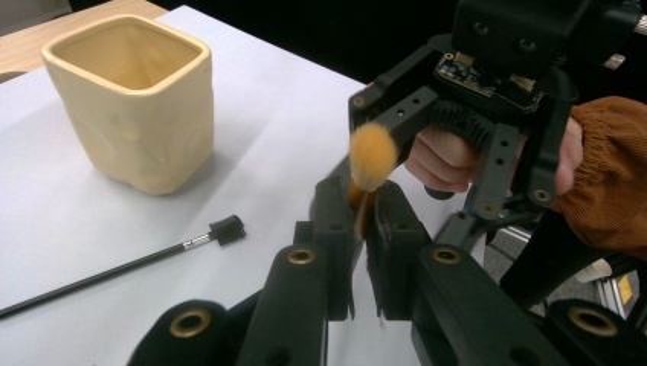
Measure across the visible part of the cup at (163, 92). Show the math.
Actual size ≈ 10.5 cm
Edges: (77, 132), (211, 70)
Size in the image = √((211 − 77)² + (132 − 70)²) = 148 px
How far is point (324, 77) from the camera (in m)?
0.457
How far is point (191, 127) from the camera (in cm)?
25.4
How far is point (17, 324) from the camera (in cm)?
20.2
